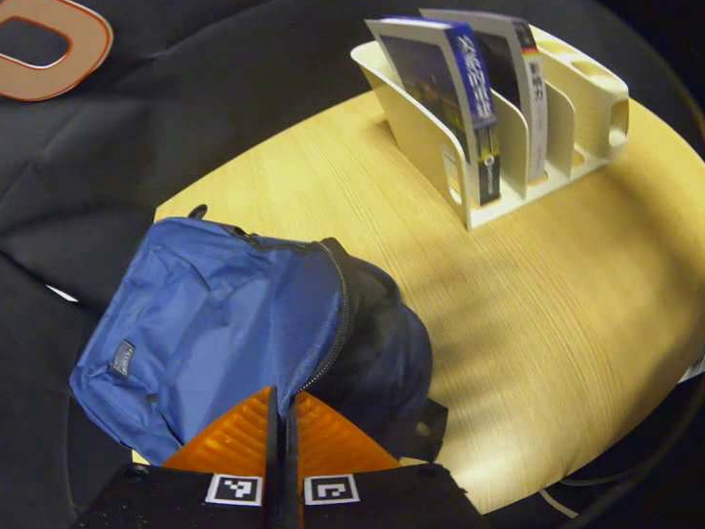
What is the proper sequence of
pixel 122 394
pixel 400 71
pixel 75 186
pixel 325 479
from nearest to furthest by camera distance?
pixel 325 479 → pixel 122 394 → pixel 400 71 → pixel 75 186

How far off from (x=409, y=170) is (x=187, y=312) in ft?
1.252

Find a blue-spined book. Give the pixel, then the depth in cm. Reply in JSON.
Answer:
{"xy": [472, 97], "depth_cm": 22.5}

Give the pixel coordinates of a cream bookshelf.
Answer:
[583,107]

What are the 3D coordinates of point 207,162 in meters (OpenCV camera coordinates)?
(-0.324, -0.275, 0.618)

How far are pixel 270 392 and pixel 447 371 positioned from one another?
0.673ft

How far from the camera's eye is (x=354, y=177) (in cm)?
47.8

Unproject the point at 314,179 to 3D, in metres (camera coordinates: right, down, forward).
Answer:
(-0.061, -0.166, 0.509)

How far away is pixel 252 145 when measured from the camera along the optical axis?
2.090ft

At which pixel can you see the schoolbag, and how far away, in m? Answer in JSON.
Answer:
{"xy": [216, 328], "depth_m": 0.278}

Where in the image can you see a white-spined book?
(529, 97)

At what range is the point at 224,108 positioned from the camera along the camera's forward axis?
517 mm

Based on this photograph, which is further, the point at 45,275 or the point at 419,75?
the point at 45,275

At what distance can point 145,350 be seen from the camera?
0.914 ft

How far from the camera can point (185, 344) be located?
274 millimetres

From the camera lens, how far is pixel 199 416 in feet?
0.749

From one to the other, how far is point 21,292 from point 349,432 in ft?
2.734

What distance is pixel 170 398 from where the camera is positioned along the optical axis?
0.239 m

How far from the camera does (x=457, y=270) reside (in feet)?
1.097

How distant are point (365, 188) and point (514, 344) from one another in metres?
0.320

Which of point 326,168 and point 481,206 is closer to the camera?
point 481,206
